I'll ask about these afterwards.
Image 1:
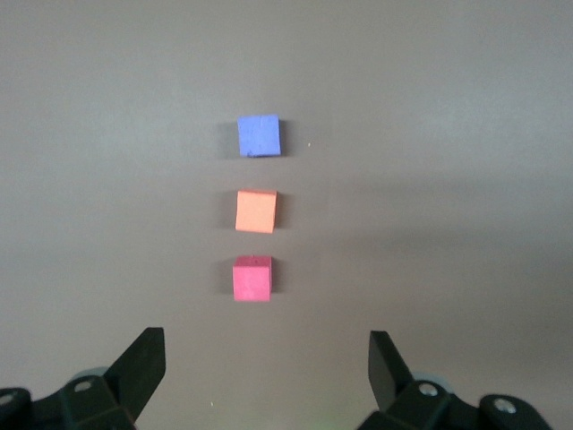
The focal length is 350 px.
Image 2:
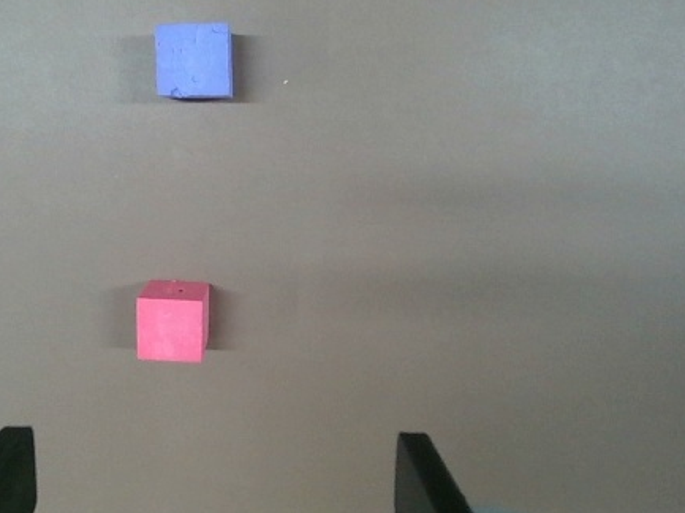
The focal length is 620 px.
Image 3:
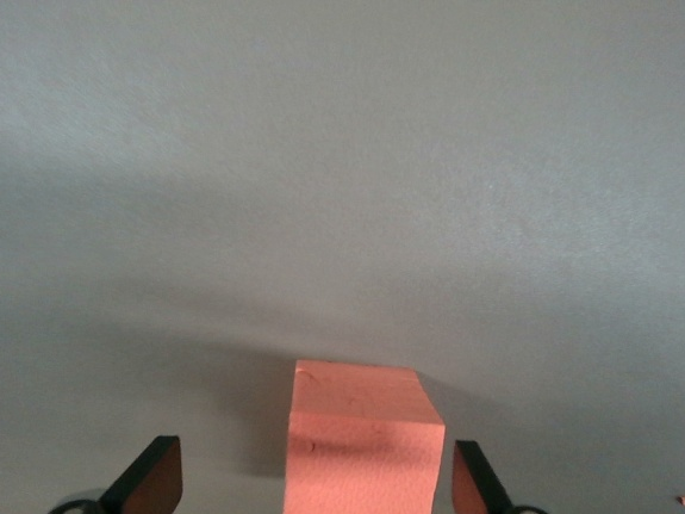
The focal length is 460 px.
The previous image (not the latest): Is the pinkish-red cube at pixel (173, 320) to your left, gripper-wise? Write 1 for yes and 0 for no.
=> 1
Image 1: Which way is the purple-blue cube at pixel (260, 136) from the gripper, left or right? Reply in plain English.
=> Should be left.
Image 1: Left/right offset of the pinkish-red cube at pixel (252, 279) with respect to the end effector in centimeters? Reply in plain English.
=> 5.0 centimetres left, roughly.
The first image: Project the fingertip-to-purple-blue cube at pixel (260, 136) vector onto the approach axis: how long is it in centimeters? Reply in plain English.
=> 38.0 centimetres.
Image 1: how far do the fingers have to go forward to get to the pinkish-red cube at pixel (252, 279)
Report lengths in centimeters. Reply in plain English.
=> Close to 40.1 centimetres.
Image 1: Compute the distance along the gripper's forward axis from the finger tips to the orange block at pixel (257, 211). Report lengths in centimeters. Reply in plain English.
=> The orange block at pixel (257, 211): 39.8 centimetres.
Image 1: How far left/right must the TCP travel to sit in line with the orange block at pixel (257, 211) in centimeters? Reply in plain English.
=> Roughly 4.2 centimetres left.
